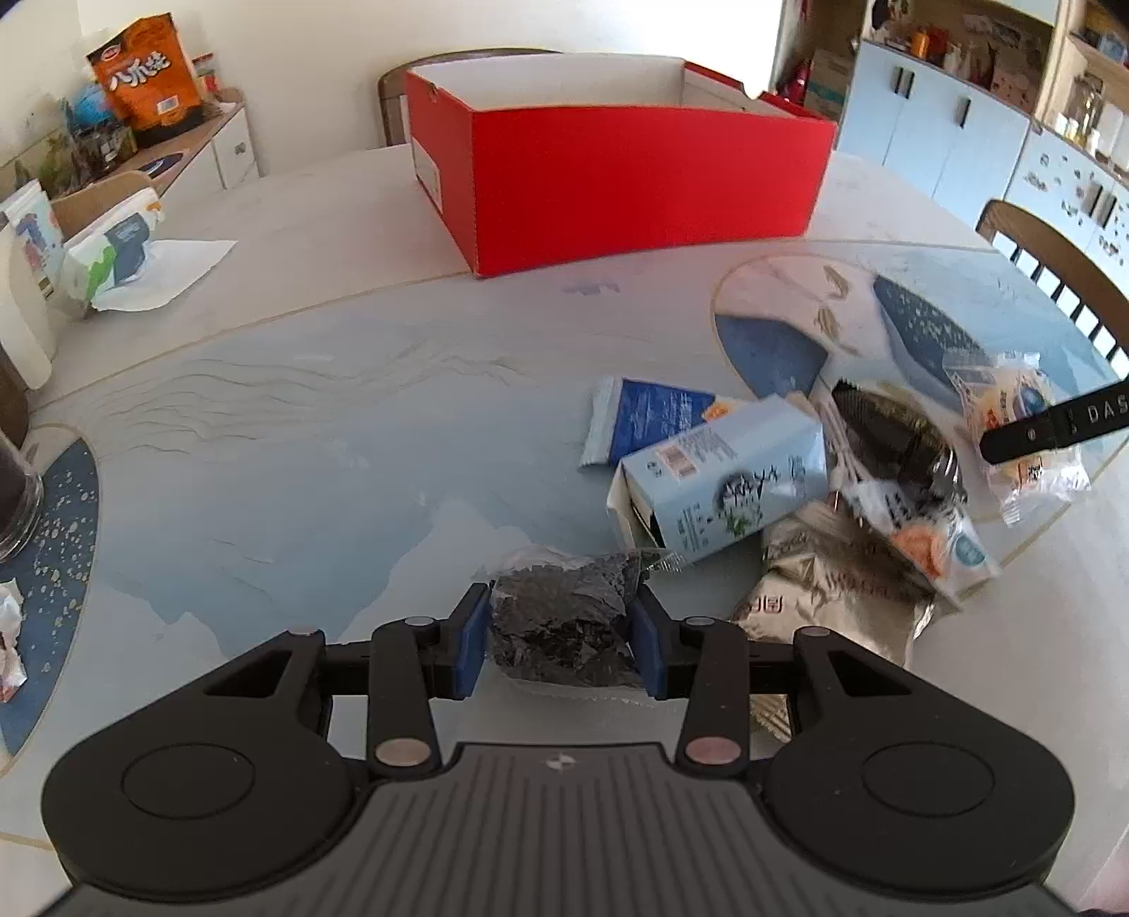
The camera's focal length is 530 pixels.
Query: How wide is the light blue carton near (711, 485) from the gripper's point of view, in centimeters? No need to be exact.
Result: My estimate is 4 centimeters.
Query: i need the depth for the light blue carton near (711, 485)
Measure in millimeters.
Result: 170 millimeters or so.
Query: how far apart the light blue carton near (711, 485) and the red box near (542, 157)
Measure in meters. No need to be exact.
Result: ~0.20 meters
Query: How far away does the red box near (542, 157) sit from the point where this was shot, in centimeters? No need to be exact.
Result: 25 centimeters from the camera.
